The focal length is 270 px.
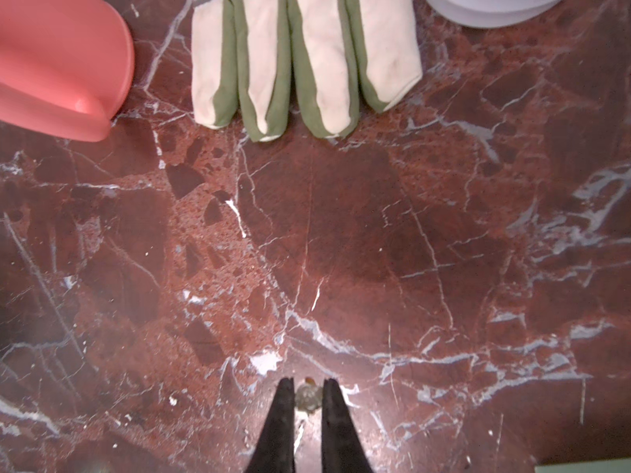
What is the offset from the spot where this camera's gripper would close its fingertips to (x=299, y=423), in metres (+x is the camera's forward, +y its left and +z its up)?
(0.073, 0.007, -0.060)

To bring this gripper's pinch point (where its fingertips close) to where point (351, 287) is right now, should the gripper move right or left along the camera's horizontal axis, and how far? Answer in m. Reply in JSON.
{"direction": "right", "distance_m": 0.025}

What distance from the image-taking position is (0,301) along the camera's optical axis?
22.3cm

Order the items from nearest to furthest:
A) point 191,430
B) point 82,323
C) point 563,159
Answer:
point 563,159 → point 191,430 → point 82,323

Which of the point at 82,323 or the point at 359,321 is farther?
the point at 82,323

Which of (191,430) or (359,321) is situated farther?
(191,430)

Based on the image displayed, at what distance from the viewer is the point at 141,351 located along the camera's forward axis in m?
0.193

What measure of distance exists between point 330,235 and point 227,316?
0.088 metres

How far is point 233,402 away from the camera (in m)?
0.178

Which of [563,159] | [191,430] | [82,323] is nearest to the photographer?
[563,159]

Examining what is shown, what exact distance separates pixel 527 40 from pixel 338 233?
0.138 metres

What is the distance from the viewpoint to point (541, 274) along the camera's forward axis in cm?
14.4

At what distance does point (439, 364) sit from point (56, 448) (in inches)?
11.96

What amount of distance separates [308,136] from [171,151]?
0.333ft

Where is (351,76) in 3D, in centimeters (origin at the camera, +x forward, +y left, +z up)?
(14.6, -2.0, 8.1)

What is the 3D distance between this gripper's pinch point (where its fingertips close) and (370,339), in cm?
7.5

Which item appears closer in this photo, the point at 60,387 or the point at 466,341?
the point at 466,341

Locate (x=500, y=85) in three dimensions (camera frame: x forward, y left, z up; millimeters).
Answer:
(148, -100, 76)

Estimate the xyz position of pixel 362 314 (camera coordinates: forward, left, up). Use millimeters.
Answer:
(162, -28, -44)

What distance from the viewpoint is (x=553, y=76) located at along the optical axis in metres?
0.143

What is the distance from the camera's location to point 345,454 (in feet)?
0.205

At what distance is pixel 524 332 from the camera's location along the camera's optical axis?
0.145m

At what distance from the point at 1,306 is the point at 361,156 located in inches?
12.87

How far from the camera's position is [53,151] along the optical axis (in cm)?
21.2

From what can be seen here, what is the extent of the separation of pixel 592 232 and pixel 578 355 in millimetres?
59

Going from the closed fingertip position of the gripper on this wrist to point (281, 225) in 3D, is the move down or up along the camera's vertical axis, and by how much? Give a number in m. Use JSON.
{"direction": "up", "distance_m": 0.058}

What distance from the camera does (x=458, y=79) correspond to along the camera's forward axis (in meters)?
0.152
